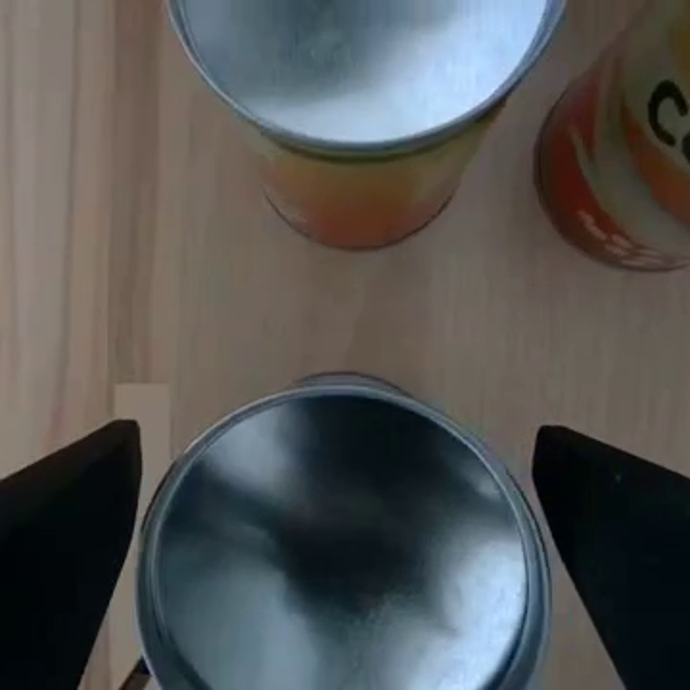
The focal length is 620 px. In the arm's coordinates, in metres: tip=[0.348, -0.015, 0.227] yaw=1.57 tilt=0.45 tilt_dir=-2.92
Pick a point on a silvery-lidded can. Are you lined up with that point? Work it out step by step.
Silvery-lidded can: at (338, 556)
Going straight down, the gripper lands at: (353, 459)
Gap right in the image ≈ -0.002 m
Gap up in the image ≈ -0.016 m
Image right, in the arm's axes = (cos(yaw), sin(yaw)) = (cos(1.57), sin(1.57)) = (0.001, 1.000)
Image up, in the arm's axes = (-sin(yaw), cos(yaw)) = (-1.000, 0.001)
Move = gap right · image right + gap up · image up = -0.002 · (0.001, 1.000) + (-0.016) · (-1.000, 0.001) = (0.016, -0.002) m
Target = tip + move = (0.348, -0.015) + (0.016, -0.002) = (0.364, -0.017) m
Length of the move = √(0.016² + (-0.002)²) = 0.016 m
Lined up (within 0.02 m)? 0.016 < 0.02, so yes
